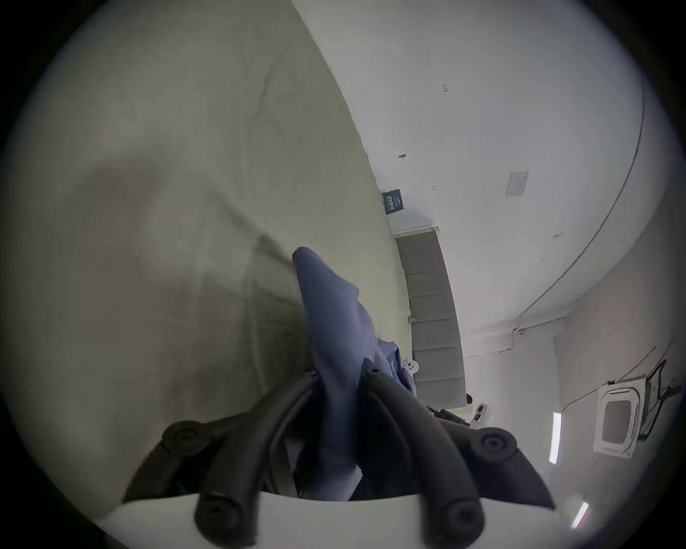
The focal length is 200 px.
[request] In this photo, does pixel (x=404, y=282) lie less than 240cm from the point the shot was taken from?
A. Yes
B. No
[reply] A
[request] Depth reading at pixel (x=518, y=249)?
A. 80.2cm
B. 21.8cm
C. 41.8cm
D. 154.0cm
[reply] D
[request] Of pixel (x=411, y=260) and pixel (x=388, y=324), which lies nearer to the camera?
A. pixel (x=388, y=324)
B. pixel (x=411, y=260)
[reply] A
[request] what depth is pixel (x=466, y=298) at
A. 430.3cm
B. 153.0cm
C. 256.6cm
[reply] C
[request] For the log: distance between pixel (x=404, y=282) and pixel (x=203, y=317)?
A. 60.6cm
B. 111.2cm
[reply] B
[request] What's the z-distance of pixel (x=291, y=290) from the camera?
A. 42.2cm
B. 71.0cm
C. 25.1cm
D. 14.9cm
[reply] D
